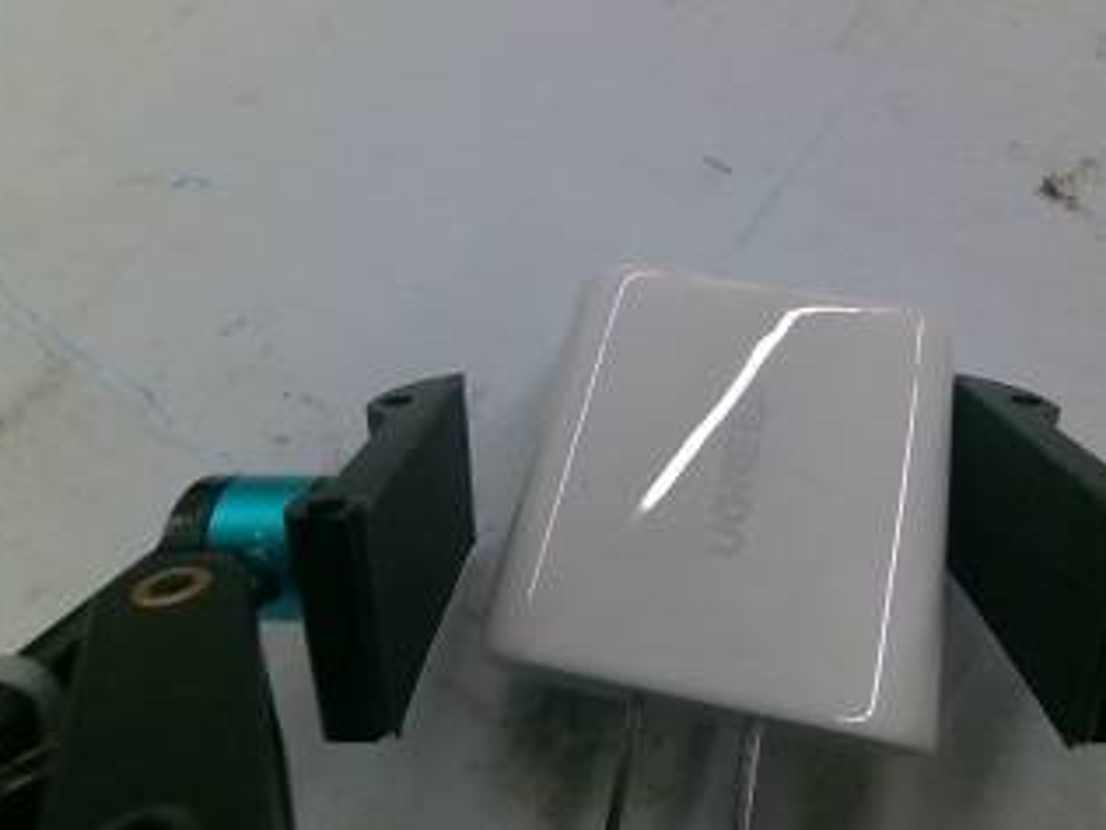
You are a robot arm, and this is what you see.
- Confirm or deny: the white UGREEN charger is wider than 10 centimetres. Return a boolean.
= False
